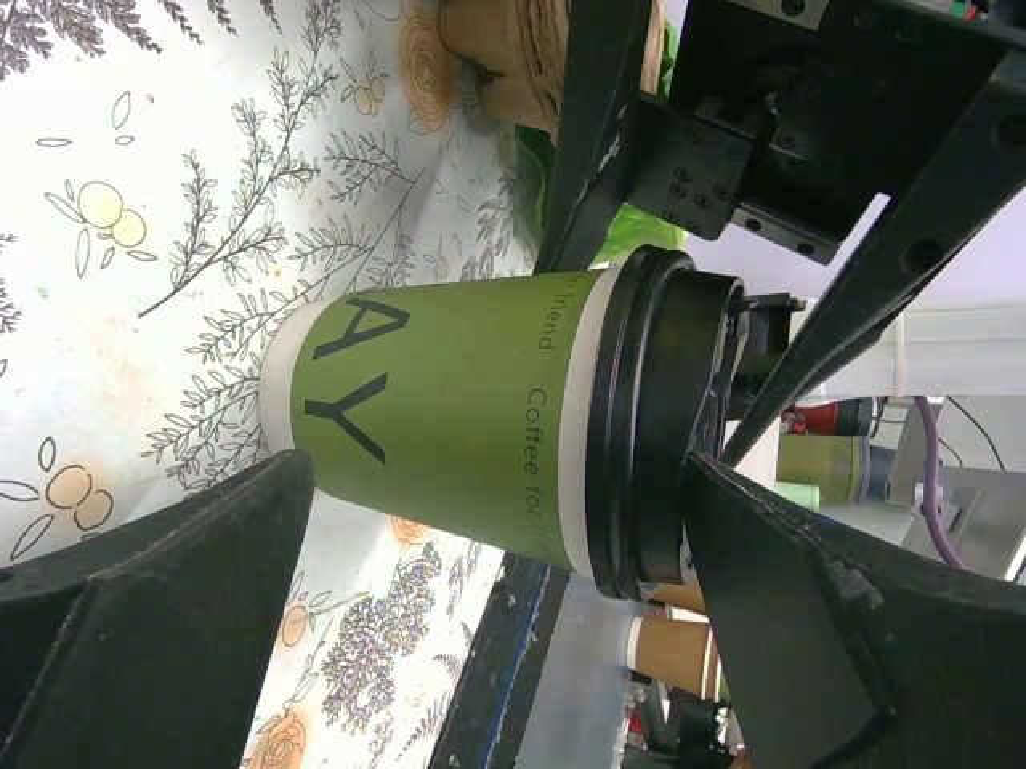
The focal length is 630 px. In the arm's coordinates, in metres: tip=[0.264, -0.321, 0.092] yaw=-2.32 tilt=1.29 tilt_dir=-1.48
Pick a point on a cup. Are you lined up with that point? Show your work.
Cup: at (518, 415)
Spot straight below the gripper: (467, 463)
Offset right in the picture ≈ -0.006 m (measured parallel to the ground, though from here the point appears right of the landing spot)
Offset up in the picture ≈ 0.014 m
Picture right, in the arm's axes = (cos(yaw), sin(yaw)) = (cos(-2.32), sin(-2.32)) = (-0.681, -0.732)
Picture up, in the arm's axes = (-sin(yaw), cos(yaw)) = (0.732, -0.681)
Move = offset right × picture right + offset up × picture up = -0.006 × (-0.681, -0.732) + 0.014 × (0.732, -0.681) = (0.014, -0.005) m
New position = tip + move = (0.264, -0.321) + (0.014, -0.005) = (0.278, -0.326) m
Distance to move = √(0.014² + (-0.005)²) = 0.015 m
Lined up (within 0.02 m)? 0.015 < 0.02, so yes
